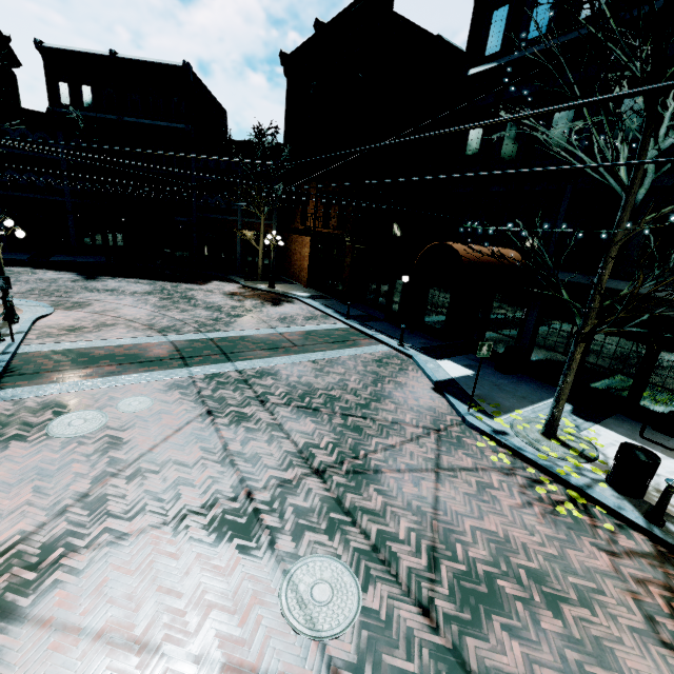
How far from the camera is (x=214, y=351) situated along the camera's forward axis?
11492mm

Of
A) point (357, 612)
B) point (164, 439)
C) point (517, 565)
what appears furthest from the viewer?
point (164, 439)

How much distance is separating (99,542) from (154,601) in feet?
4.22

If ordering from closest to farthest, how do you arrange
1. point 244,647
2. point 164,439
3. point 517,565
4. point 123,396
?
1. point 244,647
2. point 517,565
3. point 164,439
4. point 123,396

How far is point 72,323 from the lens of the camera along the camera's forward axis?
12531 mm

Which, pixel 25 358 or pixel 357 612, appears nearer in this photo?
pixel 357 612

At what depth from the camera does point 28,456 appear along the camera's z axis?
5.99 meters

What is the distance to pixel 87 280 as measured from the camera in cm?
1969

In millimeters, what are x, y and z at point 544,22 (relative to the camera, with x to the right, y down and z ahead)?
(6669, -10079, 10805)

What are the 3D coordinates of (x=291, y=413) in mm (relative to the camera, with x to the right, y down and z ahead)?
(-1126, 1876, 8281)

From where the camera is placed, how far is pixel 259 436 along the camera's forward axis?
7.26 metres

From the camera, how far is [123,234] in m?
28.2

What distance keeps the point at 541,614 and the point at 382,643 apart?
2.18 metres

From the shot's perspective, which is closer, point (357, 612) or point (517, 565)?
point (357, 612)

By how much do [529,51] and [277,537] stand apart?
15334mm

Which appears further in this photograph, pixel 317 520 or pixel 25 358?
pixel 25 358

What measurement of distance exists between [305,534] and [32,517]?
3958 mm

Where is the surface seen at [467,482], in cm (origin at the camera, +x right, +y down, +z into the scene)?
(253, 284, 657)

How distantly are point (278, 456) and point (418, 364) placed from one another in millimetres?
6946

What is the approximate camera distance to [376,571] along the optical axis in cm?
465

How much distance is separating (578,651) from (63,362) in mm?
12292

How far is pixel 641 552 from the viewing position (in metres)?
5.44

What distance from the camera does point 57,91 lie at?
24953mm
